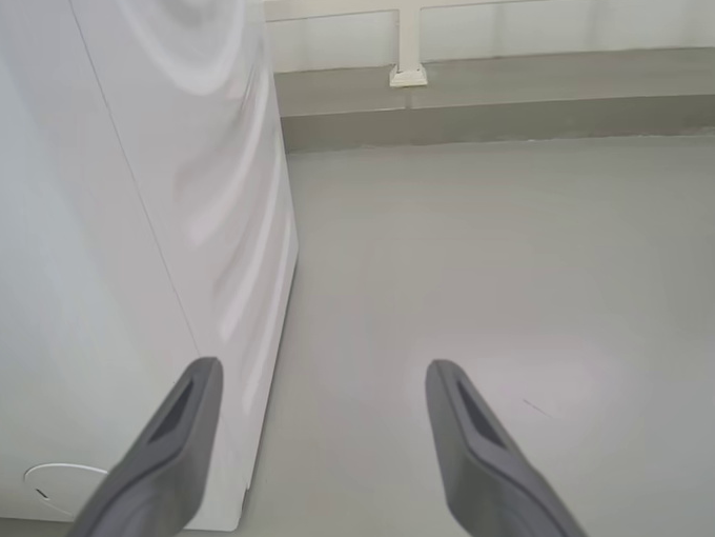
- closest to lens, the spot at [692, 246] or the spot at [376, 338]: The spot at [376, 338]
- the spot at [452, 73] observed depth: 111.3 cm
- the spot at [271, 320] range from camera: 56.5 cm
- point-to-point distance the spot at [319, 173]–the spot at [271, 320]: 46.4 cm
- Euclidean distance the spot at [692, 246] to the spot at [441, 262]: 32.8 cm
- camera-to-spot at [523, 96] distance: 100.1 cm
